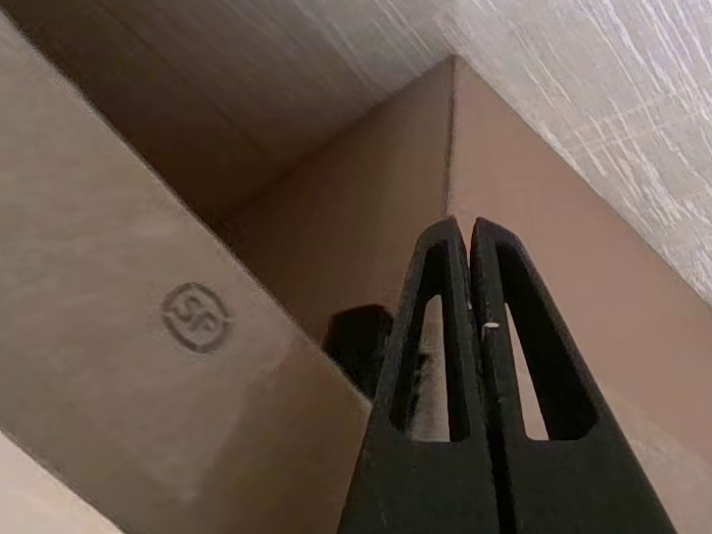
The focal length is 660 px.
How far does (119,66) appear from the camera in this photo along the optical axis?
22.8 centimetres

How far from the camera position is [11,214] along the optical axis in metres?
0.090

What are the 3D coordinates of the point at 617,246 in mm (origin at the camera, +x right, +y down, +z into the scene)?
(95, -8, 231)

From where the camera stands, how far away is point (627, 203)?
23.9 cm

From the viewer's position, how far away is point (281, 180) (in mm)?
256

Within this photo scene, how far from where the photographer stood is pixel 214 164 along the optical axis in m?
0.258

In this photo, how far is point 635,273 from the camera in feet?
0.766

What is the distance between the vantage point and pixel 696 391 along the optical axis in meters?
0.232

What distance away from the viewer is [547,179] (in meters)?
0.212

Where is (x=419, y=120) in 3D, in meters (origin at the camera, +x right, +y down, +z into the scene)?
(0.019, -0.045, 0.198)

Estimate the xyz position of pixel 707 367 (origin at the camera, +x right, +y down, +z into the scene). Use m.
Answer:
(0.140, 0.040, 0.248)

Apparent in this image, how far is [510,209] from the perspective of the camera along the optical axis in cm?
18.6

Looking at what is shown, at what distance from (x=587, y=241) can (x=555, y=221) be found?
0.064 feet
